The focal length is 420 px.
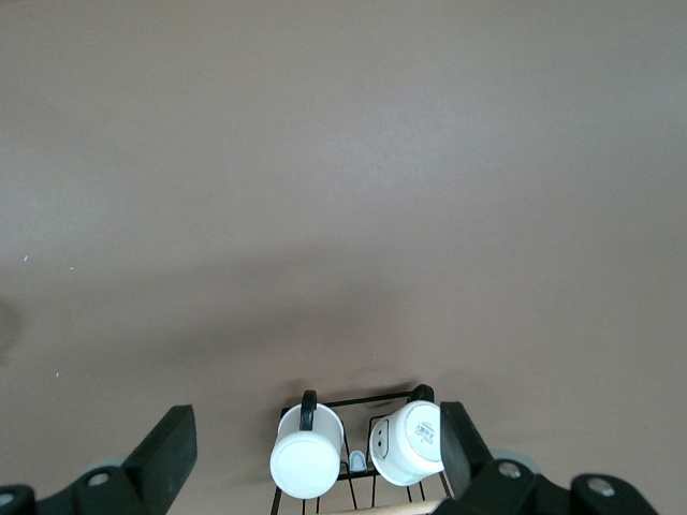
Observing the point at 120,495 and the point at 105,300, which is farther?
the point at 105,300

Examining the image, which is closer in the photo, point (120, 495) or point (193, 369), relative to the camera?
point (120, 495)

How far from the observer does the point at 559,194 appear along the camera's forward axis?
61.0 cm

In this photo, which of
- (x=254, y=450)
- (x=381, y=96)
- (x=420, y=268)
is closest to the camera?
(x=381, y=96)

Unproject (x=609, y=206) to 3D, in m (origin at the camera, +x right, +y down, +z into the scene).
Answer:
(0.391, -0.078, 0.613)

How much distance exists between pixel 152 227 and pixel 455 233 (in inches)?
17.66

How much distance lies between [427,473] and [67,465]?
57.9cm

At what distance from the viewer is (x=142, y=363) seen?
0.64 meters

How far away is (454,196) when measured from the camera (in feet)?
2.00

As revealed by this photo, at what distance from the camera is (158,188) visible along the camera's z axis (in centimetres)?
60.3

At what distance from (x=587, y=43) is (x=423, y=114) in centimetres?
24.9

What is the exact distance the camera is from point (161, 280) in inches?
24.58

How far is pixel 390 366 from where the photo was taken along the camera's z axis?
0.65m

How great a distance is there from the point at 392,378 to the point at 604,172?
17.42 inches

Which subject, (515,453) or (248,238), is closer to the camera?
(248,238)

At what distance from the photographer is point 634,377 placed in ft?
2.15

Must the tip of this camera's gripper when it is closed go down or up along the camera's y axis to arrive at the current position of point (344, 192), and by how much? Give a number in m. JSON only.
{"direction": "up", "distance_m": 0.157}

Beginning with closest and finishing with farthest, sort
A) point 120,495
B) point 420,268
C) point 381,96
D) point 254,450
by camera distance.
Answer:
point 120,495, point 381,96, point 420,268, point 254,450

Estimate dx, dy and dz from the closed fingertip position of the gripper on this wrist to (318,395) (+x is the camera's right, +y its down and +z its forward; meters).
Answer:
(-0.033, 0.156, 0.492)

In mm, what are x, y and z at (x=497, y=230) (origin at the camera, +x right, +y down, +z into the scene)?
(225, -43, 617)

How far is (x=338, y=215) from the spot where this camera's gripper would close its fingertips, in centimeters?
46.5

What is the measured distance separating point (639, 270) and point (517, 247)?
0.19 m

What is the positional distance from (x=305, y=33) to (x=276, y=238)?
29.0 cm

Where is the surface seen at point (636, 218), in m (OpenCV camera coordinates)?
(0.433, -0.061, 0.615)

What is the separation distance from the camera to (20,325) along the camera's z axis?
2.073 ft

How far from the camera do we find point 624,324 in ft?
2.10

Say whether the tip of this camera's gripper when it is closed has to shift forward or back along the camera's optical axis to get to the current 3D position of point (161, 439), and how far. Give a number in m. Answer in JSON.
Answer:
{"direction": "back", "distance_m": 0.040}
